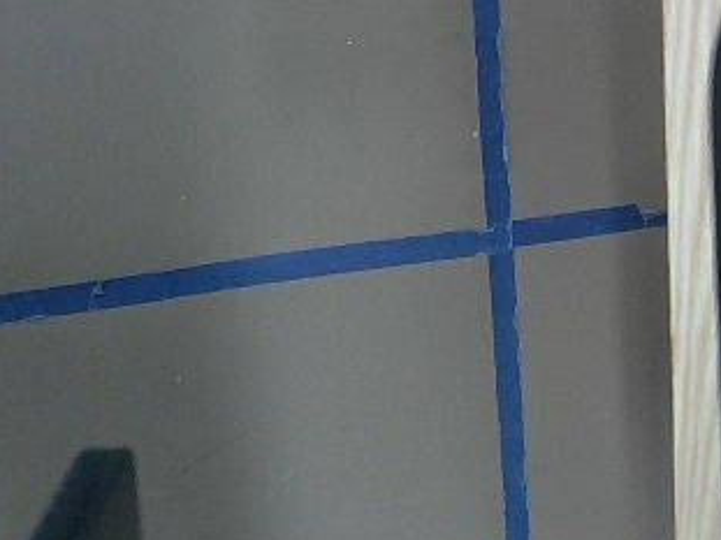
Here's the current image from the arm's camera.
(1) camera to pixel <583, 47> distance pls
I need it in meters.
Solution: 0.377 meters
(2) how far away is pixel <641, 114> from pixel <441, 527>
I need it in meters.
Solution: 0.169 meters
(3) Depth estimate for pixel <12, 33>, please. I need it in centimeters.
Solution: 33.7 centimeters
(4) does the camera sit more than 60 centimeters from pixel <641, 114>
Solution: no
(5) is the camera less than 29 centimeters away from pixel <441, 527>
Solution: no
